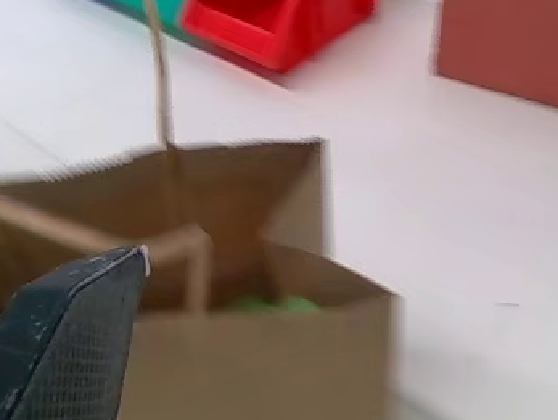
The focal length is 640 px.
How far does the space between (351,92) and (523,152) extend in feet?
0.50

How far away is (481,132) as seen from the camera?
490mm

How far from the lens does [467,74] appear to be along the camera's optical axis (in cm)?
53.7

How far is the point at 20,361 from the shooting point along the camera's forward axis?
0.07 metres

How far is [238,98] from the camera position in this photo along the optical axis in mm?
545

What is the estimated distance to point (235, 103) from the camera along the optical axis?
0.54 metres

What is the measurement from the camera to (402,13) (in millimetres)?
627

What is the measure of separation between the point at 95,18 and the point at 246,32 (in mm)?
195

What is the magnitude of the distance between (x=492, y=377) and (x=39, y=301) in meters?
0.31

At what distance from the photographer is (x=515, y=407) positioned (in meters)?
0.33

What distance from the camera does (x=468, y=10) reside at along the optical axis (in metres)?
0.50

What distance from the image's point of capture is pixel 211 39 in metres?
0.56

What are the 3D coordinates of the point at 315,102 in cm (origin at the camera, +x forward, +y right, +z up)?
(53.6, 3.2, 9.2)

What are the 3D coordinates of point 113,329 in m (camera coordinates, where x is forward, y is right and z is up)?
(0.090, -0.023, -0.017)

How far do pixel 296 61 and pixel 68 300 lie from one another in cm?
50.0

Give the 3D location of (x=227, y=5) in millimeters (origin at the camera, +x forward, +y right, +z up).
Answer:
(590, -48, 191)

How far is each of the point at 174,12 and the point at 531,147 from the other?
33.6 cm
